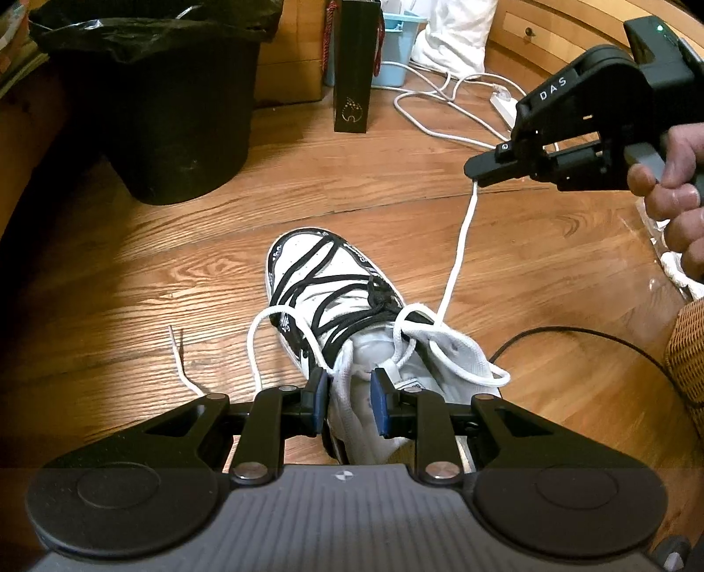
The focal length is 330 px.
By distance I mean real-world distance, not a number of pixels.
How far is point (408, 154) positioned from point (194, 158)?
0.312m

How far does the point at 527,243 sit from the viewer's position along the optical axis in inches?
15.13

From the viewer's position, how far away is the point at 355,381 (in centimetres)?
18.9

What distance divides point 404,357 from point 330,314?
0.055 metres

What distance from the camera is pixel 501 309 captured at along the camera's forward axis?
0.323 metres

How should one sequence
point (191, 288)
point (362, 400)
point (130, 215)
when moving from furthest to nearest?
point (130, 215) > point (191, 288) > point (362, 400)

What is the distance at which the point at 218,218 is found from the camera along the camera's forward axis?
36.4 cm

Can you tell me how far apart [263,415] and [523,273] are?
1.187ft

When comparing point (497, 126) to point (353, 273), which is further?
point (497, 126)

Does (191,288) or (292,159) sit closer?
(191,288)

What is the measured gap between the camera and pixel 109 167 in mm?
419

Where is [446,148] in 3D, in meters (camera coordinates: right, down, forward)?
(0.165, -0.244, 0.494)

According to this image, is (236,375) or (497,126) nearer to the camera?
(236,375)

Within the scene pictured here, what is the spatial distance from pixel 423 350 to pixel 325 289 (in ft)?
0.272

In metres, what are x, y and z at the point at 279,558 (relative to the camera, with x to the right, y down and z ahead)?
(-0.010, 0.037, 0.034)

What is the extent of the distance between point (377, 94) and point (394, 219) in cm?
39.6

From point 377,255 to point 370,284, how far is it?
0.114 m

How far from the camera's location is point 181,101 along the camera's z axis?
0.847 feet

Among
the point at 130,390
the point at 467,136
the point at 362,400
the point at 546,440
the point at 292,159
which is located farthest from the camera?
the point at 467,136

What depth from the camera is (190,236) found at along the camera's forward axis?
34.6 cm

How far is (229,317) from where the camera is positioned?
0.294 m

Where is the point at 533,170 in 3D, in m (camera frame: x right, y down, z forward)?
(0.133, -0.088, 0.196)

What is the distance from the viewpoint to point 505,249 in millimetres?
374
